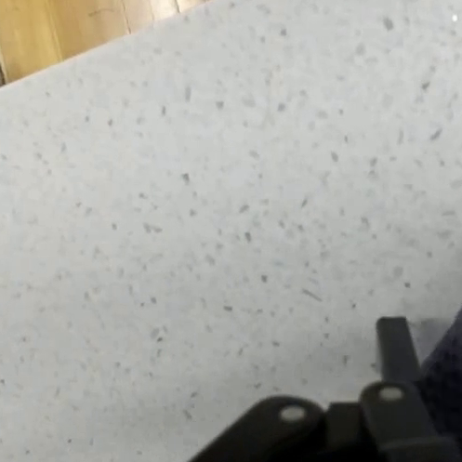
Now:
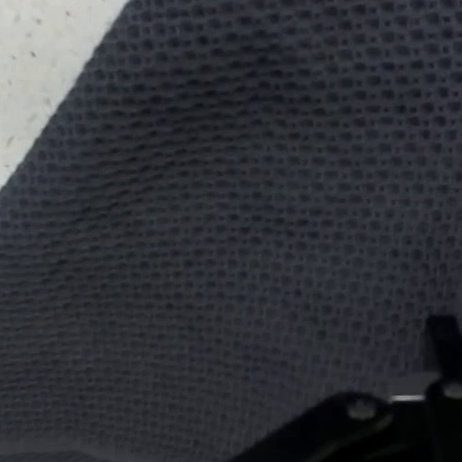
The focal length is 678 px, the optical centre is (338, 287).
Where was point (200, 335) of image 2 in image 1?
out of view
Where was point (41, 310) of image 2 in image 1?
out of view
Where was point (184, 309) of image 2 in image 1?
out of view
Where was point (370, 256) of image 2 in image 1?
out of view
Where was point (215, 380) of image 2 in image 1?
out of view
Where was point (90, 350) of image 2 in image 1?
out of view
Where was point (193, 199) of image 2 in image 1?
out of view
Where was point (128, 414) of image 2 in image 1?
out of view
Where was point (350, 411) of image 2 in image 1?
on the gripper
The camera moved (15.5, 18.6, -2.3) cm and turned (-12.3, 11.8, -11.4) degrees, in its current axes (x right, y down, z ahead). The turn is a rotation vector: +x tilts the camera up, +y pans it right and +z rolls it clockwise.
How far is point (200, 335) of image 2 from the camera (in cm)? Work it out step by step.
Match in image 1: out of view, so can't triangulate
Depth ≈ 24.4 cm
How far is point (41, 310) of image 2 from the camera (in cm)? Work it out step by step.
Match in image 1: out of view, so can't triangulate
Depth ≈ 25.2 cm
